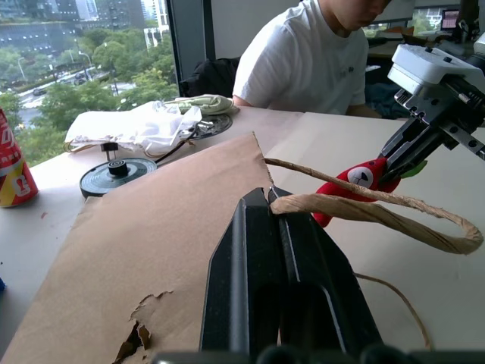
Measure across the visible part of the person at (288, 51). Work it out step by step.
Real size ~ 37.0 cm
Edge pixels: (246, 48), (367, 57)
Apparent size = sqrt((367 - 246)**2 + (57 - 48)**2) = 121 px
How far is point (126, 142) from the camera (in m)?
0.524
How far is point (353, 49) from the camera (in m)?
0.866
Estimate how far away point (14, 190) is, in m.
0.410
